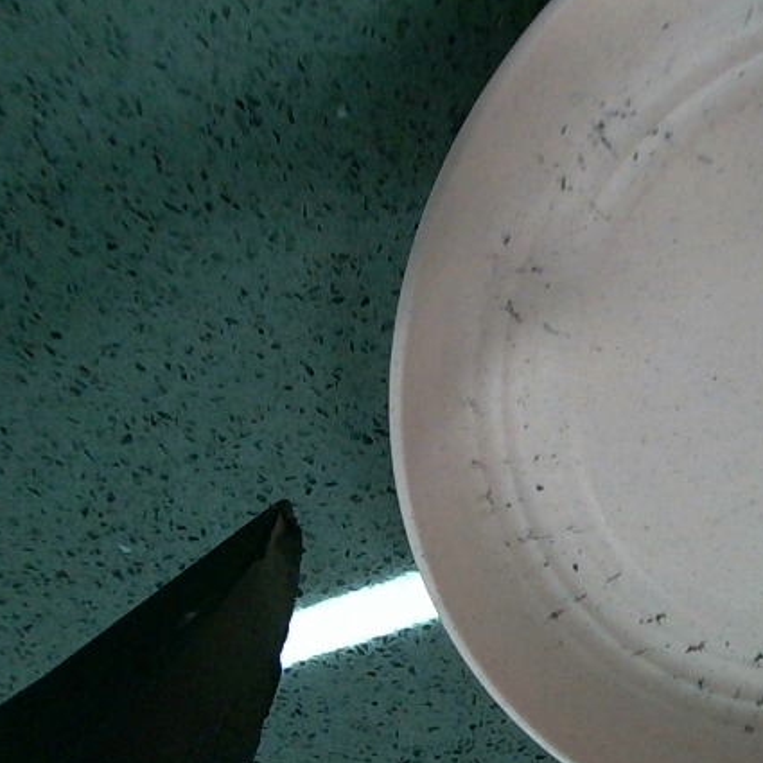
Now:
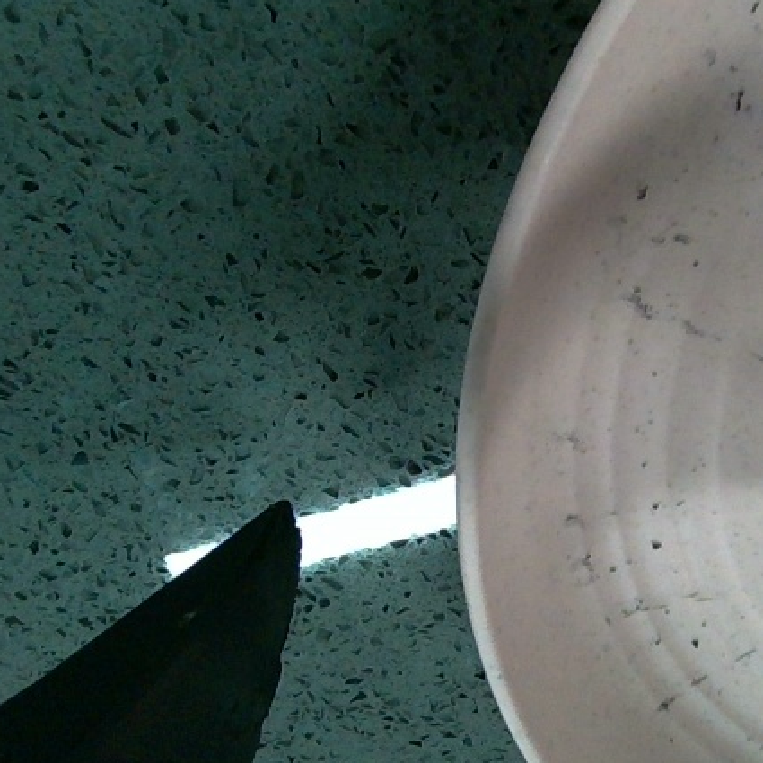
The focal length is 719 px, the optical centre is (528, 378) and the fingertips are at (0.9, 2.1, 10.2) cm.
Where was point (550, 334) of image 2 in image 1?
[451, 329]
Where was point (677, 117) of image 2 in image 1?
[524, 193]
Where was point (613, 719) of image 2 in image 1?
[514, 621]
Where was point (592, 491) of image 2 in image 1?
[489, 443]
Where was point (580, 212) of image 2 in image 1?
[466, 251]
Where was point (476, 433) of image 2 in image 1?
[402, 382]
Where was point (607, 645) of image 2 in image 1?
[507, 563]
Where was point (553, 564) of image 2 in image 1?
[463, 496]
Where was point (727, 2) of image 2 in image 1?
[545, 128]
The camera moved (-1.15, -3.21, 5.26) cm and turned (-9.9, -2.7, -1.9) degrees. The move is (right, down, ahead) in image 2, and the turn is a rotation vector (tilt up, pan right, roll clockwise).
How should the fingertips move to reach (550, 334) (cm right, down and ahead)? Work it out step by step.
In image 1: (451, 329)
Lens distortion: small
Corrected for the turn = (451, 329) rotated by (9.9, 2.7, 1.9) degrees = (487, 200)
Shift in y = 200 - 334 = -134 px
Pixels from centre = 200 - 378 = -178 px
Depth = (focal length * move down - pixels from centre * move ahead) / shift = (719 * (-3.21) - (-178) * 5.26) / (-134) = (-2307.99 - (-936.28)) / (-134) = -1371.71 / (-134) = 10.2 cm
Right of the camera = (x - centre x) * depth / focal length = (550 - 528) * 10.2 / 719 = 0.3 cm
Down from the camera = (y - centre y) * depth / focal length = (334 - 378) * 10.2 / 719 = -0.6 cm
From the fingertips = (right, down, depth) - fingertips = (0.3, -0.6, 10.2) - (0.9, 2.1, 10.2) = (-0.6, -2.7, 0.0) cm
Between the fingers? no
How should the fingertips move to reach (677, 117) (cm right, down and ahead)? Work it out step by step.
In image 1: (524, 193)
Lens distortion: small
Corrected for the turn = (524, 193) rotated by (9.9, 2.7, 1.9) degrees = (567, 53)
Shift in x = 567 - 677 = -110 px
Pixels from centre = 567 - 528 = 39 px
Depth = (focal length * move right - pixels from centre * move ahead) / shift = (719 * (-1.15) - 39 * 5.26) / (-110) = (-826.85 - 205.14) / (-110) = -1031.99 / (-110) = 9.4 cm
Right of the camera = (x - centre x) * depth / focal length = (677 - 528) * 9.4 / 719 = 1.9 cm
Down from the camera = (y - centre y) * depth / focal length = (117 - 378) * 9.4 / 719 = -3.4 cm
From the fingertips = (right, down, depth) - fingertips = (1.9, -3.4, 9.4) - (0.9, 2.1, 10.2) = (1.0, -5.5, -0.8) cm
Between the fingers? no
